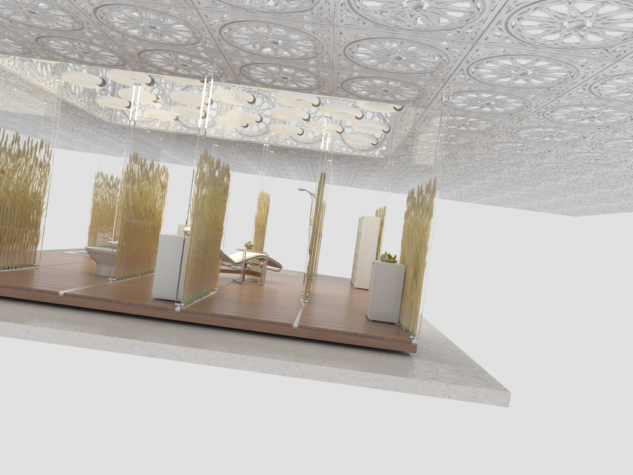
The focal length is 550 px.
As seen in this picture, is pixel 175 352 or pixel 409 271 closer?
pixel 175 352

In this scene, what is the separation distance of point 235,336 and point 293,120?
5.69 m

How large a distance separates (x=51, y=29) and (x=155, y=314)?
10.9 feet

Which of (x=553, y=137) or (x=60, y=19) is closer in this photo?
(x=60, y=19)

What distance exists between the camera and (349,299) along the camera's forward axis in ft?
28.8

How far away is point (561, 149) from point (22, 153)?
25.4 ft

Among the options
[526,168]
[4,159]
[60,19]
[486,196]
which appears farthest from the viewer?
[486,196]

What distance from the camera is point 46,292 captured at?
19.0 feet

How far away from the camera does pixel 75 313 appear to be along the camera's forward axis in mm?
5604

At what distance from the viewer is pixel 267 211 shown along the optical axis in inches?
480

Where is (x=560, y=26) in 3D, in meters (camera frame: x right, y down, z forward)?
(1.88, -1.62, 4.22)

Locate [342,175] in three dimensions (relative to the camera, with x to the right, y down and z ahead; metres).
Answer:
(0.78, -1.83, 16.30)

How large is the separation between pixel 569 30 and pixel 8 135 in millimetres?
6068

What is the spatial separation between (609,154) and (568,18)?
5.17 metres

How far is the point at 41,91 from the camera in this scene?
7071 mm

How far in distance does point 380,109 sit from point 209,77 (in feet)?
11.3

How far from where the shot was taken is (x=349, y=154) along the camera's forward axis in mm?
12090

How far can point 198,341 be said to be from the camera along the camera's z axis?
16.7 ft

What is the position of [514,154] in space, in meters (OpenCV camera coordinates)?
(3.43, -1.44, 9.49)

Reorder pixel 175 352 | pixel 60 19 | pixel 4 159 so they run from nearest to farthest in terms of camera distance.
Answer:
pixel 175 352 → pixel 60 19 → pixel 4 159

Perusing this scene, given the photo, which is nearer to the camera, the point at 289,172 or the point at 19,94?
the point at 19,94

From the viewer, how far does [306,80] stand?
6.62m

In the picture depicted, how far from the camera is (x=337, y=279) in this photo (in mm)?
12774
